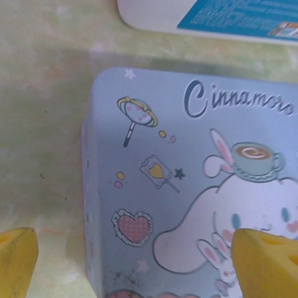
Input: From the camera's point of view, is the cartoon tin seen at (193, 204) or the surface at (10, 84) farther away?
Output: surface at (10, 84)
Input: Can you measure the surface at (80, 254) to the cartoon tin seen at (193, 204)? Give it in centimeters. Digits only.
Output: 9.4
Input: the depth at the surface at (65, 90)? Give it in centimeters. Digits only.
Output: 18.6
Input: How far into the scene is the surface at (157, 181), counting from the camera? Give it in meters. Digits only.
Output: 0.118
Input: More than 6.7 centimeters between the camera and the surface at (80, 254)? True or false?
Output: True.
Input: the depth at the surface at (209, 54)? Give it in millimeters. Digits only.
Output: 250
